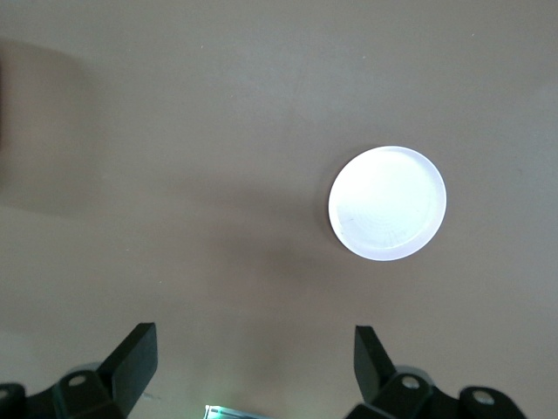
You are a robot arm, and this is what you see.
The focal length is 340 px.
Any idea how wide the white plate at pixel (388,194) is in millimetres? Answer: ~185mm
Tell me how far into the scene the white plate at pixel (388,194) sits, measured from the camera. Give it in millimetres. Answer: ~544mm
